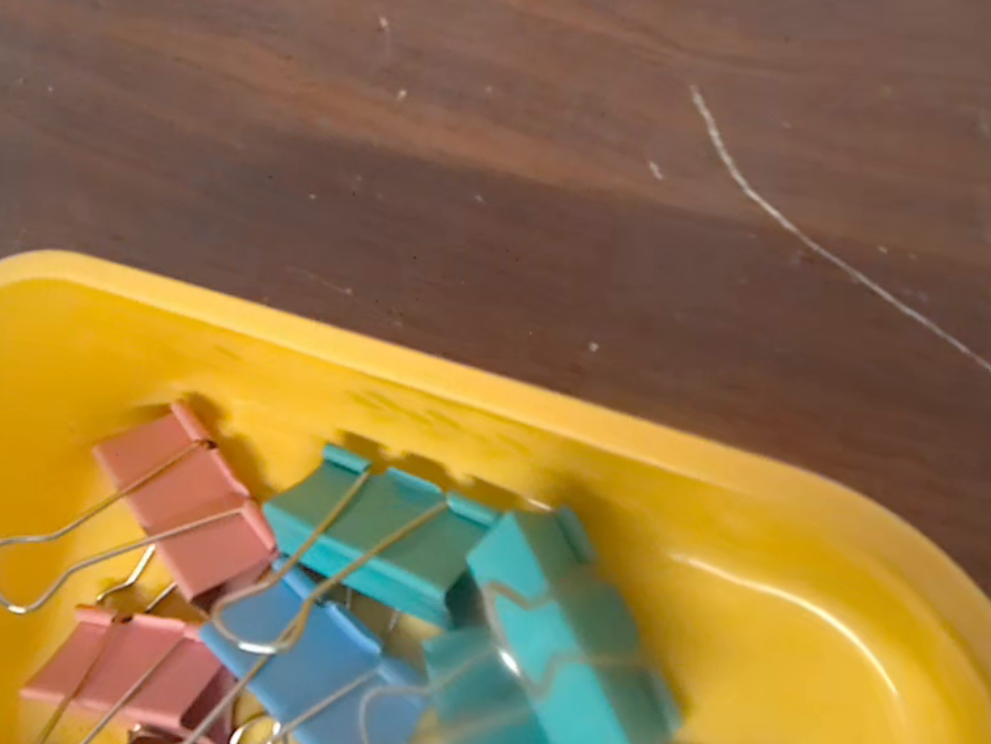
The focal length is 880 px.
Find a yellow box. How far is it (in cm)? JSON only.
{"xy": [830, 642], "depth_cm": 18.1}
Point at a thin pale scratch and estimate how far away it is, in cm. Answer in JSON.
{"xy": [761, 200], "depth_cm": 20.7}
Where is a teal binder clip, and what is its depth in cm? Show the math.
Location: (369, 522)
Opposite edges: (348, 586), (400, 470)
Size in the image = √((400 − 348)² + (586 − 470)²) = 127 px
Physical size ≈ 2.9 cm
Depth = focal length × physical size ÷ size in the image = 880 × 2.9 ÷ 127 = 20.1 cm
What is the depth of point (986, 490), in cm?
18.0
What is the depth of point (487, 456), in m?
0.204
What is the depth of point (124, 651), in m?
0.228
